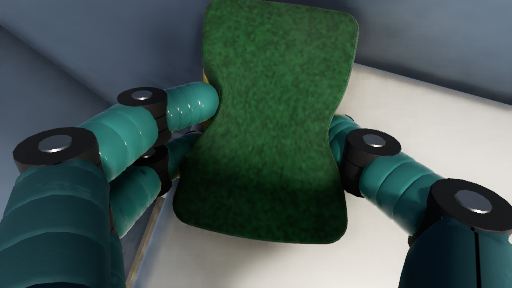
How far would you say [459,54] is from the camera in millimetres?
136

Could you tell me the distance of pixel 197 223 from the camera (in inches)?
4.25

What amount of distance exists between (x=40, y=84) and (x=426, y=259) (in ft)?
1.377

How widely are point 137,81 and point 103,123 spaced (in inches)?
10.60

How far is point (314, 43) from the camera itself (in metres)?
0.122

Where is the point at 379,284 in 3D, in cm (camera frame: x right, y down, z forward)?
(5.4, 6.1, 13.2)

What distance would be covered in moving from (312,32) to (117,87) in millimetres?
328

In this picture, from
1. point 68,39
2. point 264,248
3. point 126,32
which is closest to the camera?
point 264,248

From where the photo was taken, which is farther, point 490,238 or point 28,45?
point 28,45

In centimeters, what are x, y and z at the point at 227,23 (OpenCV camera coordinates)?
(-1.2, -4.9, 12.4)

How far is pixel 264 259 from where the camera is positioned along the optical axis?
135mm

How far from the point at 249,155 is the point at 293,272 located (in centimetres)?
6.0

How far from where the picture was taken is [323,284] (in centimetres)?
13.3

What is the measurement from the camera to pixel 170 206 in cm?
14.2

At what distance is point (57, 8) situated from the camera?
217 mm

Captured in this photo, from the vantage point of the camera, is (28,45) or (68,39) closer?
(68,39)

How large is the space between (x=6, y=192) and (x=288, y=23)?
0.394 metres

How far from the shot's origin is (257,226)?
0.107 m

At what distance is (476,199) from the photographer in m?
0.079

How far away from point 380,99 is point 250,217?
3.58 inches

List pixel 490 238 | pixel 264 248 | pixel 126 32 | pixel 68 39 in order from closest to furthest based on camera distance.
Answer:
pixel 490 238
pixel 264 248
pixel 126 32
pixel 68 39

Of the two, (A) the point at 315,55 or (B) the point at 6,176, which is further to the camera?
(B) the point at 6,176

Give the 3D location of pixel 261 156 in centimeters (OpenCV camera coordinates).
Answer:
(0.2, 0.5, 11.3)
